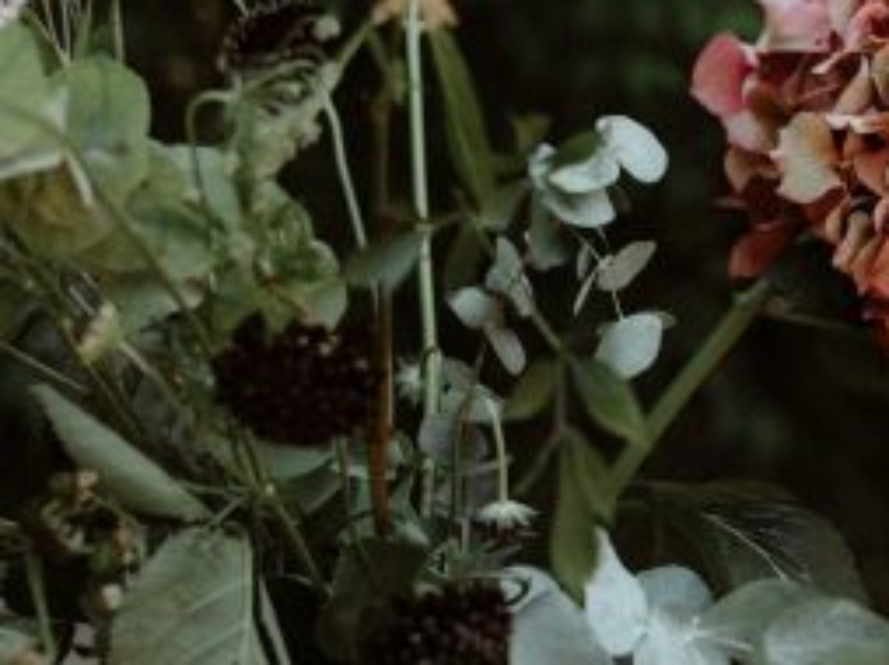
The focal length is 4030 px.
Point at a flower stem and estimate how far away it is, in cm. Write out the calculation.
Location: (425, 232)
Edges: (411, 5), (432, 509)
Size in pixels = √((432 - 411)² + (509 - 5)²) = 504 px
Actual size ≈ 13.7 cm
Depth = focal length × actual size / size in pixels = 4030 × 13.7 / 504 = 109.5 cm
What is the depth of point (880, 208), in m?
1.04
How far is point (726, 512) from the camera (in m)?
1.14
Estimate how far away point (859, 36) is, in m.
1.06
